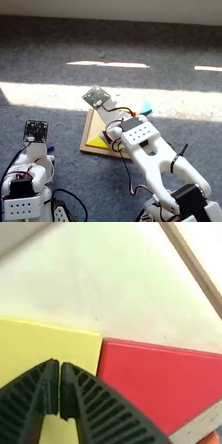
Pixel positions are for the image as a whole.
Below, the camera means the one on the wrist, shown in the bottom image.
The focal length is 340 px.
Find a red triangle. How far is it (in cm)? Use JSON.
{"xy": [165, 377], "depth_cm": 14.0}
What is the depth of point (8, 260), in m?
0.14
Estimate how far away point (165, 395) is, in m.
0.14
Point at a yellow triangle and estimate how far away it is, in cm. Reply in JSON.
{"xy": [10, 344], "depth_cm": 13.4}
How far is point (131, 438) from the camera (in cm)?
8.7
